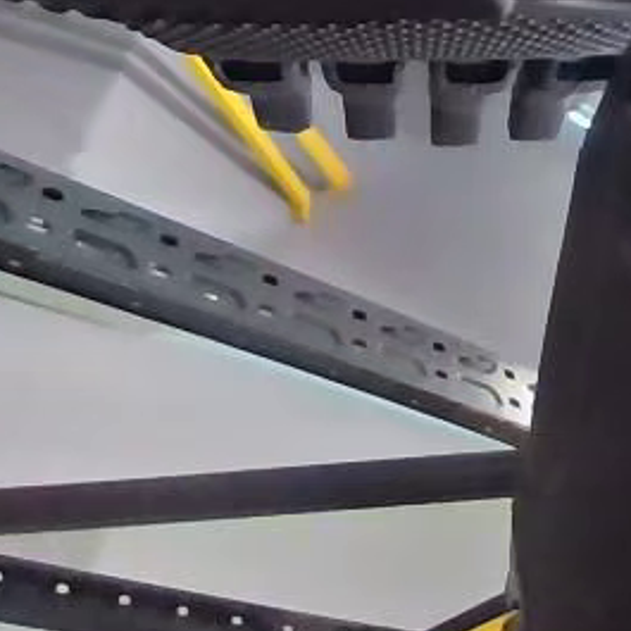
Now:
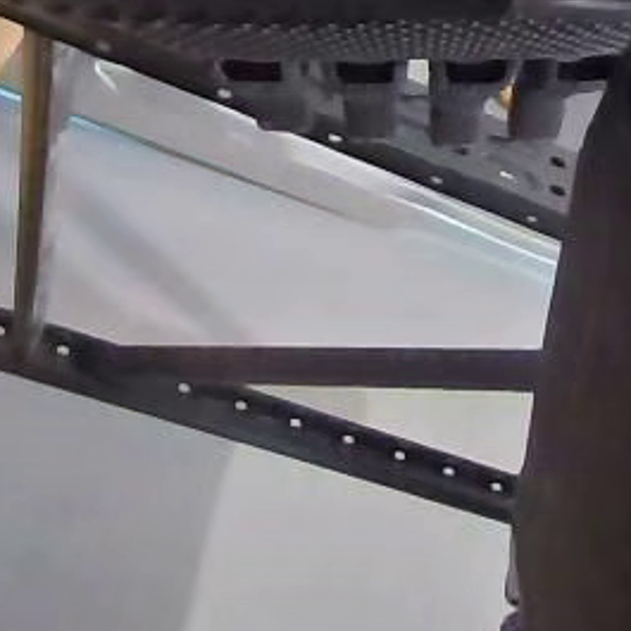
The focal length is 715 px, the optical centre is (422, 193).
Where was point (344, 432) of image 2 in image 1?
[56, 580]
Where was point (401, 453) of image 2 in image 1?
[126, 597]
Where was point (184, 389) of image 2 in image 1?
out of view
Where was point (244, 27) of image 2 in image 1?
on the gripper
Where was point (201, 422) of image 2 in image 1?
out of view
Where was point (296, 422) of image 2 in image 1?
out of view
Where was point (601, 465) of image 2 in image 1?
on the gripper
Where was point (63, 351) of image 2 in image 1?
out of view
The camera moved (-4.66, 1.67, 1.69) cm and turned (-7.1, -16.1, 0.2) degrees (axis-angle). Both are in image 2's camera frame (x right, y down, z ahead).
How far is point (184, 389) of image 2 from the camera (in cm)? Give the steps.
Same point in image 1: out of view, so can't triangulate
Estimated depth: about 64.9 cm
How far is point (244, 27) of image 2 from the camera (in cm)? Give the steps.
Same point in image 1: it moves with the camera, so can't triangulate
Estimated depth: about 6.6 cm
